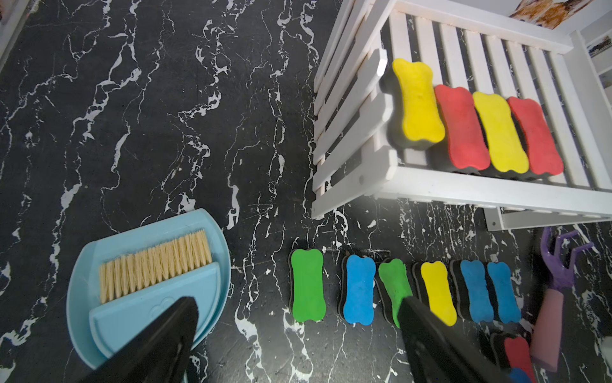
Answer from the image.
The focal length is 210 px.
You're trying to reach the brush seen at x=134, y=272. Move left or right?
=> Left
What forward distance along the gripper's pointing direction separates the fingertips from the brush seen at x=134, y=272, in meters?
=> 0.100 meters
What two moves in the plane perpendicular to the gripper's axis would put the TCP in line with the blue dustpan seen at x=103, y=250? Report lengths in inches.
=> Left by 8.1 inches; down by 2.7 inches
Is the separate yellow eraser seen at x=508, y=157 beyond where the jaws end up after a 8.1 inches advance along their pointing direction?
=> No
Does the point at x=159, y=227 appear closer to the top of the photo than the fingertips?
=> Yes
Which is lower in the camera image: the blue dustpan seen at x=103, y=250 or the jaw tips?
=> The jaw tips
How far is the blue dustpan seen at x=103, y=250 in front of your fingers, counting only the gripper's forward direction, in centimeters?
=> 11.0 centimeters
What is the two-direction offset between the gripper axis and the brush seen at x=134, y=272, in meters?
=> Left by 0.171 meters; down by 0.087 meters
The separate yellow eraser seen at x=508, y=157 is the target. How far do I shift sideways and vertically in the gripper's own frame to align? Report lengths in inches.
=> Right by 6.5 inches; up by 1.2 inches
